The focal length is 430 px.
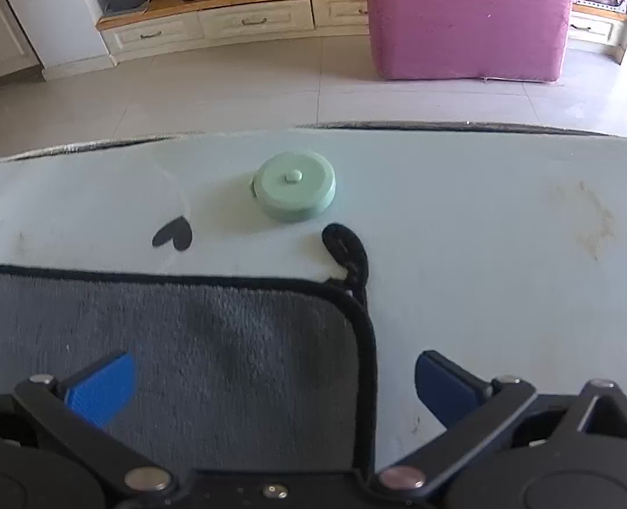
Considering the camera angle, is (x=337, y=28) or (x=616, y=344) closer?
(x=616, y=344)

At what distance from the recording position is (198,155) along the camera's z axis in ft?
0.981

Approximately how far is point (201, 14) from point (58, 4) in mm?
706

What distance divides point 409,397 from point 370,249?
0.282ft

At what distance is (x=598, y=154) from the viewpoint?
0.266 meters

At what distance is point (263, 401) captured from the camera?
19.1cm

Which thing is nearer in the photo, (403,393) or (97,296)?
(403,393)

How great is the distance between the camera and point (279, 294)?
0.222 metres

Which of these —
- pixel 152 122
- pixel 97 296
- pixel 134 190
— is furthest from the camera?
pixel 152 122

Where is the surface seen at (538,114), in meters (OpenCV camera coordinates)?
(0.812, -0.489, 1.340)

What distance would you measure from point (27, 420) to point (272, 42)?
6.165 ft

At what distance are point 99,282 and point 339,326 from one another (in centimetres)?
14.7

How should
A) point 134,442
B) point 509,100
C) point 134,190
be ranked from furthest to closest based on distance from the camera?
point 509,100, point 134,190, point 134,442

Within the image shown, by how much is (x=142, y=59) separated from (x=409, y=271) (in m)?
1.985

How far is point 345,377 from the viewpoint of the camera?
18.9 cm

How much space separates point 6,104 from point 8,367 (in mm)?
2321

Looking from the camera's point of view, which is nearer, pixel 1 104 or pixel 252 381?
pixel 252 381

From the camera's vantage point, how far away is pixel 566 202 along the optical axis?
247 millimetres

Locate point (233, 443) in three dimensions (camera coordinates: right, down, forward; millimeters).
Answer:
(-35, 86, 181)

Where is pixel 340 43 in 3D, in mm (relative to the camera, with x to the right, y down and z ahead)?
(123, -871, 1643)

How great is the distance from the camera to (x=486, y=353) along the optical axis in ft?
0.668

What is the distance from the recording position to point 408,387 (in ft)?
0.655

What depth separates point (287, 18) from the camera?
5.213 ft
